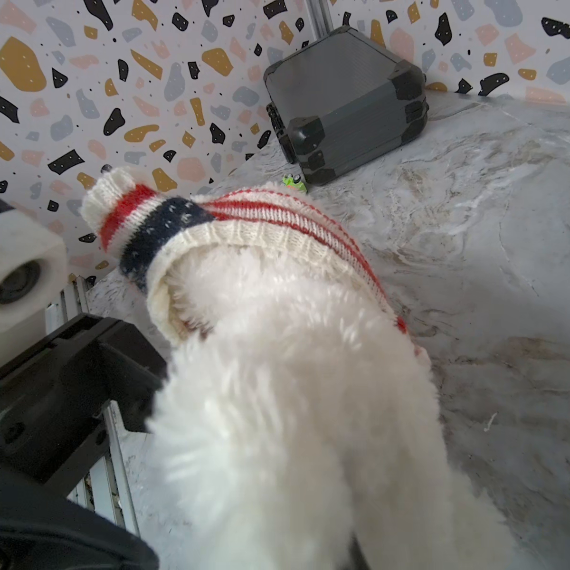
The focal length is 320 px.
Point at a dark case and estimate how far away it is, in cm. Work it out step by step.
Location: (349, 108)
Opposite edges: (276, 133), (413, 65)
Size in pixels = √((413 - 276)² + (133 - 65)²) = 153 px
Real size ≈ 23.7 cm
Distance from the camera = focal length × real size / size in pixels = 320 × 23.7 / 153 = 49.6 cm
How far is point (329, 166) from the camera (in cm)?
51.6
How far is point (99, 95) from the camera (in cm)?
57.4
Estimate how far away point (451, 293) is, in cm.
34.7
